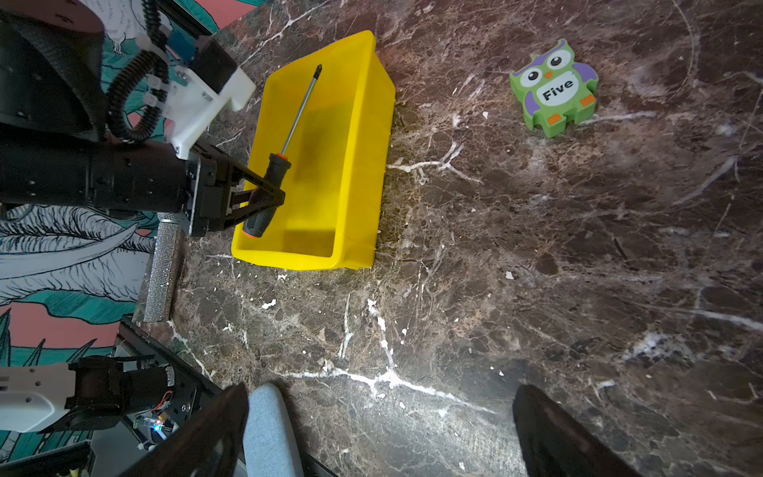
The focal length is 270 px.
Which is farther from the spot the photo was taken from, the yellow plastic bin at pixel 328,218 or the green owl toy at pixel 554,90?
yellow plastic bin
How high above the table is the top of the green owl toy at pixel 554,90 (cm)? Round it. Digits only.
2
